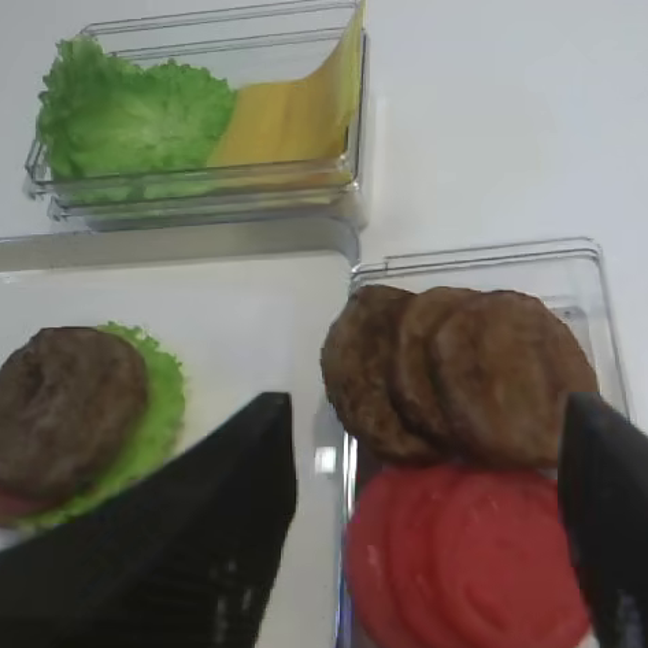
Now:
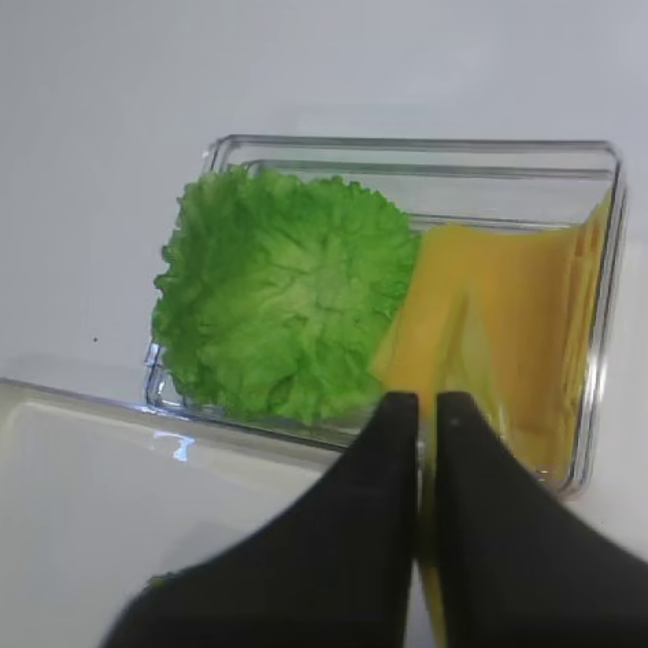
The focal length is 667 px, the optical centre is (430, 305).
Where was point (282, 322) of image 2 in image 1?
[136, 149]
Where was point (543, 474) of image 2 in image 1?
[330, 177]
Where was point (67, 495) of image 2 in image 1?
out of view
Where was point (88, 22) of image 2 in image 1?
out of view
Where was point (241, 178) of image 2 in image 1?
[99, 52]
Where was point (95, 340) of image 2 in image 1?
out of view
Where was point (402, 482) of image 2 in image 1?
on the gripper
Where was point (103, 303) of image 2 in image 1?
out of view
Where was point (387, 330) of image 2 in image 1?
[217, 143]
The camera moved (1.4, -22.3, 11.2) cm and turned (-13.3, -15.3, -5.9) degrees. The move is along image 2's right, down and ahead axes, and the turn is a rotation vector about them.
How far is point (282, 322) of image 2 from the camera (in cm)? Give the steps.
Same point in image 1: (136, 149)
Lens distortion: small
With the camera's turn undone = (136, 149) rotated by (13.3, 15.3, 5.9) degrees = (340, -30)
Parallax in y = -30 - 322 = -352 px
Pixels from centre = -30 - 305 = -335 px
Depth = (focal length * move down - pixels from centre * move ahead) / parallax = (667 * (-22.3) - (-335) * 11.2) / (-352) = (-14874.1 - (-3752)) / (-352) = -11122.1 / (-352) = 31.6 cm
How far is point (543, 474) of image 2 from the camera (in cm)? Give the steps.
Same point in image 1: (330, 177)
Lens distortion: small
With the camera's turn undone = (330, 177) rotated by (13.3, 15.3, 5.9) degrees = (532, 4)
Parallax in y = 4 - 474 = -470 px
Pixels from centre = 4 - 305 = -301 px
Depth = (focal length * move down - pixels from centre * move ahead) / parallax = (667 * (-22.3) - (-301) * 11.2) / (-470) = (-14874.1 - (-3371.2)) / (-470) = -11502.9 / (-470) = 24.5 cm
